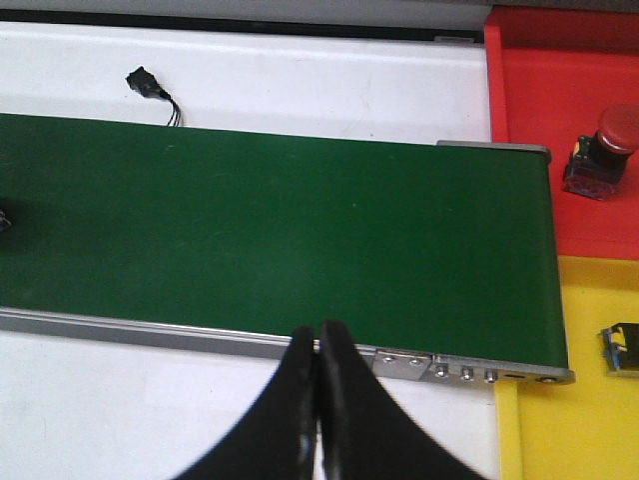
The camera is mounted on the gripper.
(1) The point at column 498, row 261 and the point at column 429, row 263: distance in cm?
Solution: 4.3 cm
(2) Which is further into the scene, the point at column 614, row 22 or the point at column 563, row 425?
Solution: the point at column 614, row 22
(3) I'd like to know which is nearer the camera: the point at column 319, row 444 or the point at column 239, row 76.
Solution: the point at column 319, row 444
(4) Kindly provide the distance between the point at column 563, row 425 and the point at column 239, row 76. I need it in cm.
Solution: 39.6 cm
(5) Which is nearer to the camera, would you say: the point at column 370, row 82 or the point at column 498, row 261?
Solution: the point at column 498, row 261
